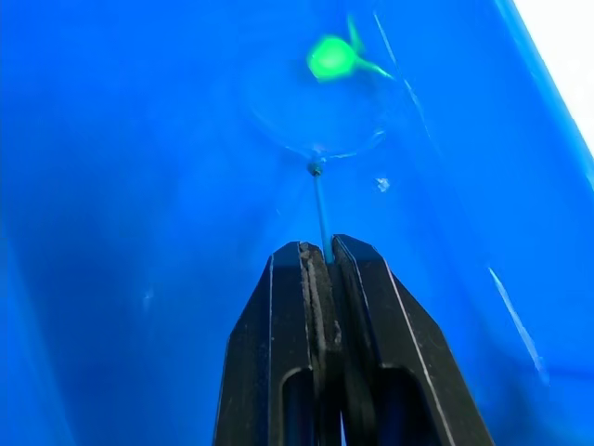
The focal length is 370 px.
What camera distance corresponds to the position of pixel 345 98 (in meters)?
0.166

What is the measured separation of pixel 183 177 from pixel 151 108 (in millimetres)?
34

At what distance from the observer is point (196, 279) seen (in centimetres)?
13.5

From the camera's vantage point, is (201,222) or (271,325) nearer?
(271,325)

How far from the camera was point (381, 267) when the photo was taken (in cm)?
7.3

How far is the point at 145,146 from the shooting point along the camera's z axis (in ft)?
0.484

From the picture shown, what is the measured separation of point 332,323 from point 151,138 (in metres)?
0.118

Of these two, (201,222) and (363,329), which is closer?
(363,329)

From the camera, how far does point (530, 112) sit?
121mm

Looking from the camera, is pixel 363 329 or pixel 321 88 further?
pixel 321 88

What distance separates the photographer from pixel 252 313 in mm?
64

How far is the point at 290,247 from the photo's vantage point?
82 mm

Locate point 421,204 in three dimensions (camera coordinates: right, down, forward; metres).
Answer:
(0.056, -0.007, 0.161)

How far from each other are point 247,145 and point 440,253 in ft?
0.311

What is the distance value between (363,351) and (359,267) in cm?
1.7

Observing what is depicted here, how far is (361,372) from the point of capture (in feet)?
0.199

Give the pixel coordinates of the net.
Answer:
(317, 139)

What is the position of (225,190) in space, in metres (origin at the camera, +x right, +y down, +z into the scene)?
(-0.029, -0.012, 0.146)
